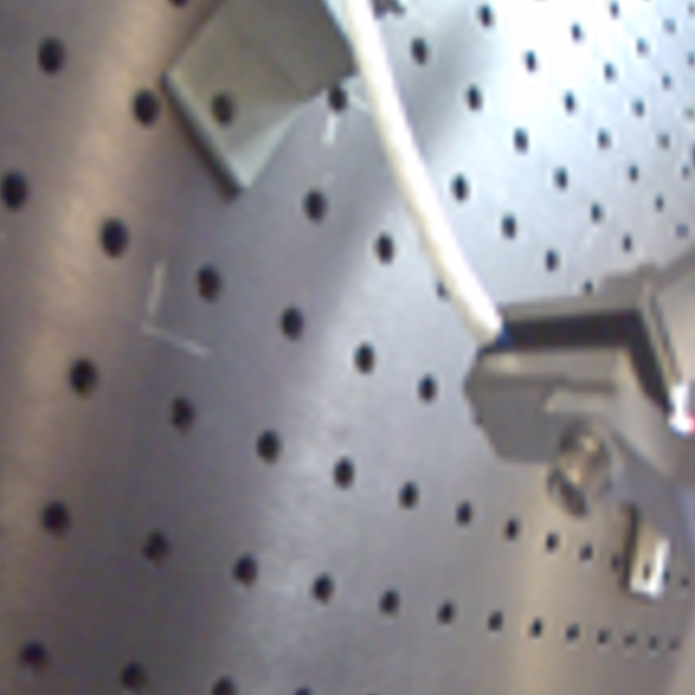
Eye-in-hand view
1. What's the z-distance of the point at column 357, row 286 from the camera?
Roughly 186 mm.
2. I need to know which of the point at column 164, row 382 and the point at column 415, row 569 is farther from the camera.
The point at column 415, row 569.
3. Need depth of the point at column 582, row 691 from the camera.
Roughly 257 mm.
